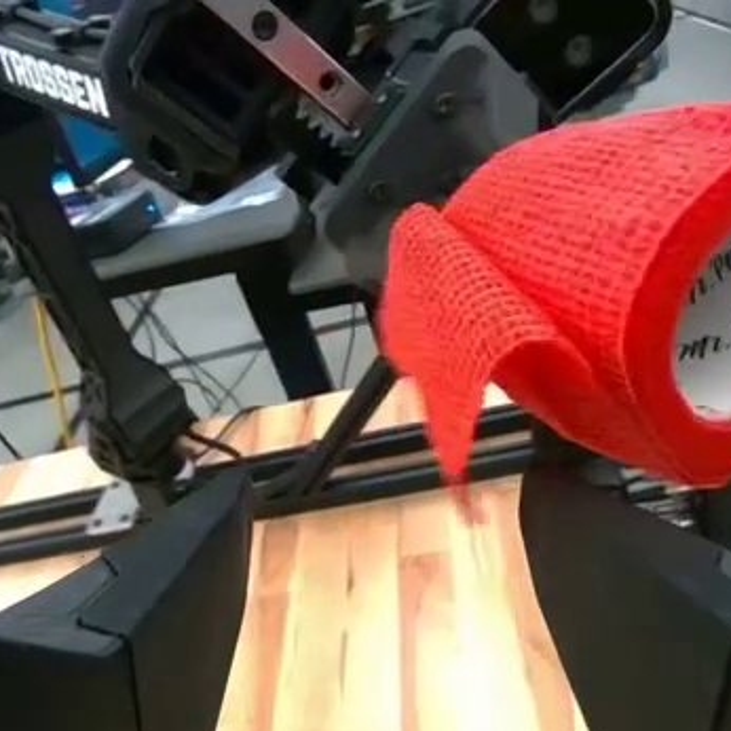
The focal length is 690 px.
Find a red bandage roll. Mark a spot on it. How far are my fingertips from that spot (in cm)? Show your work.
Where the fingertips would meet: pixel (390, 506), depth ≈ 11.0 cm
Red bandage roll: pixel (632, 282), depth ≈ 8.5 cm
Ahead = object depth - fingertip depth = 8.5 - 11.0 = -2.5 cm
Right of the fingertips ≈ 2.8 cm
Down from the fingertips ≈ -3.2 cm
Distance = √(ahead² + right² + down²) = √((-2.5)² + 2.8² + (-3.2)²) = 4.9 cm
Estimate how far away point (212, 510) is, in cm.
8.8
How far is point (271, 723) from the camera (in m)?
0.47
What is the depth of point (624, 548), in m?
0.08
